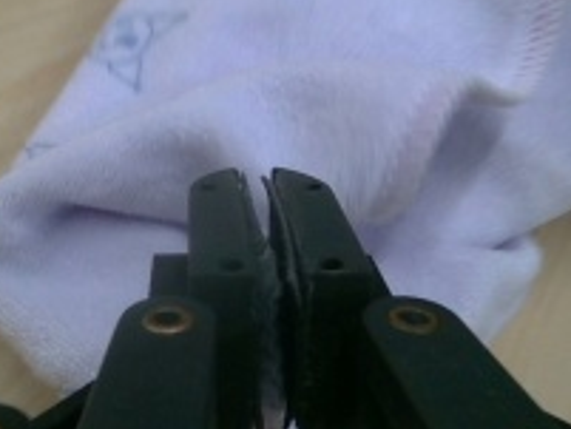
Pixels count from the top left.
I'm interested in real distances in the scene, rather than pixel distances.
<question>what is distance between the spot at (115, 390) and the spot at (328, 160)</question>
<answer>107 millimetres</answer>
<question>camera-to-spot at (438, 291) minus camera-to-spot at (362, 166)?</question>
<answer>24 millimetres</answer>
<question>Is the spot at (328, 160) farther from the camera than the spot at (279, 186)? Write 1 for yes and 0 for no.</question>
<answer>1</answer>
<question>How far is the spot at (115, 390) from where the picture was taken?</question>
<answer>59 millimetres</answer>
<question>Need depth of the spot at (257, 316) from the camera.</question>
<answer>80 millimetres</answer>
